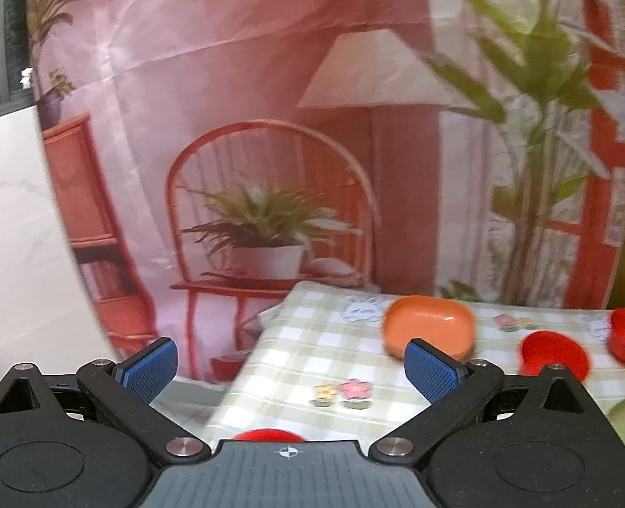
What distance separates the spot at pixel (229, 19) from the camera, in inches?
About 18.8 in.
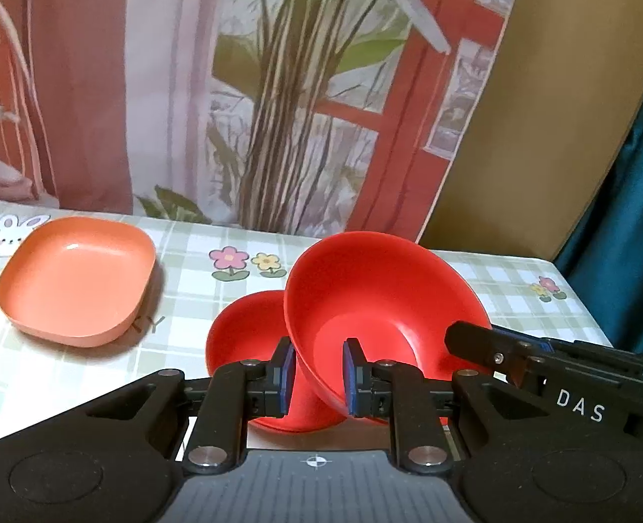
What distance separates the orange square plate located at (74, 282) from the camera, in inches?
About 10.8 in.
